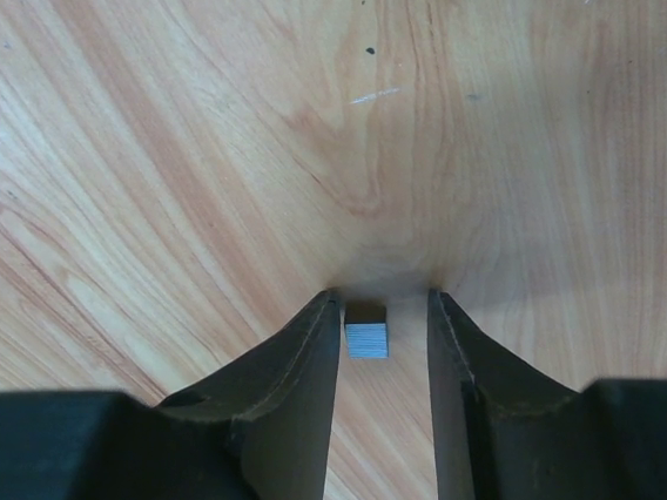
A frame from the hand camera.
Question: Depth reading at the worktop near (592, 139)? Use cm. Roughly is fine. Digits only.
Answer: 11

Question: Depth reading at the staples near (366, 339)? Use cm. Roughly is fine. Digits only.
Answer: 16

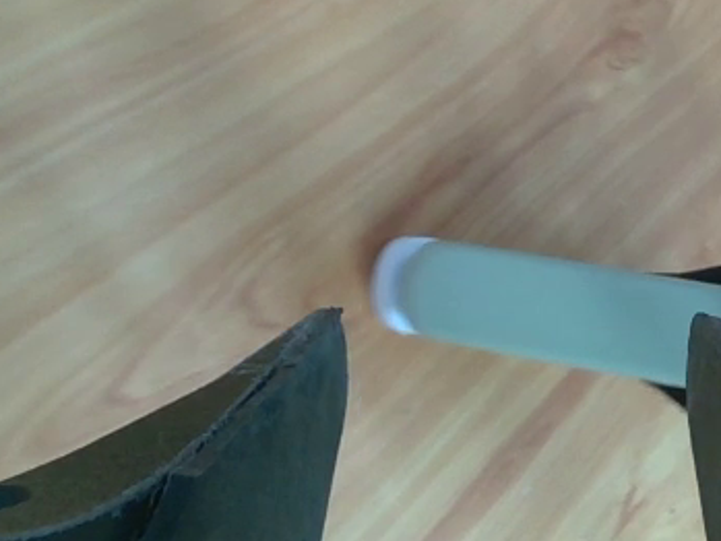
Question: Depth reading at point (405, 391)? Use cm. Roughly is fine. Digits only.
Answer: 28

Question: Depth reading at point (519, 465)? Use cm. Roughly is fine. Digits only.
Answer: 32

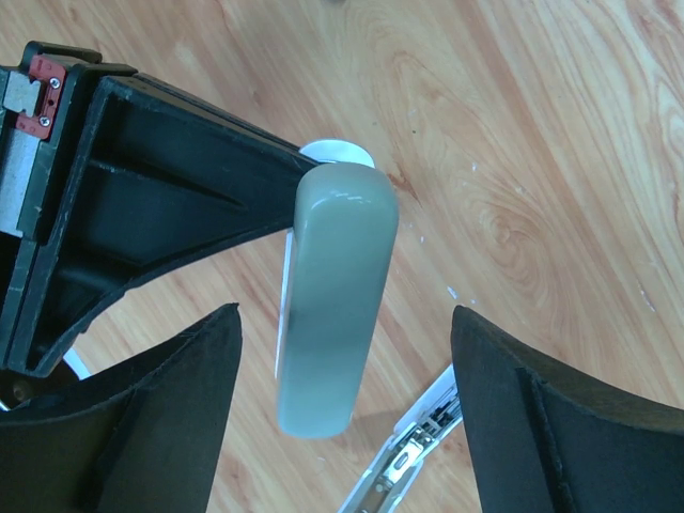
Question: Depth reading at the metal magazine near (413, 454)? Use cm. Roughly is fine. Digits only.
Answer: 30

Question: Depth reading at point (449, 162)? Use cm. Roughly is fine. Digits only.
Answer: 26

